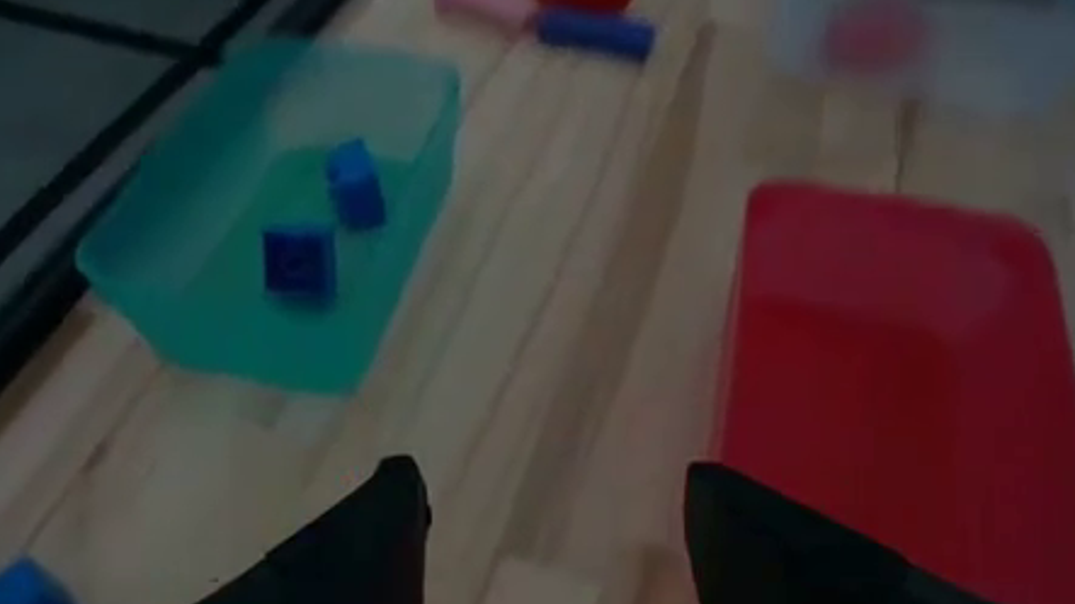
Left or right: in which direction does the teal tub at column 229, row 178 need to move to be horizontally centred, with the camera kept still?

right

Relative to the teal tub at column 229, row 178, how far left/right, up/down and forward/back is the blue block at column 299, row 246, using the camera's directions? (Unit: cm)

5.3 to the right / 4.6 down / 5.6 back

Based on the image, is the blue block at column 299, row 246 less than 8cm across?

Yes

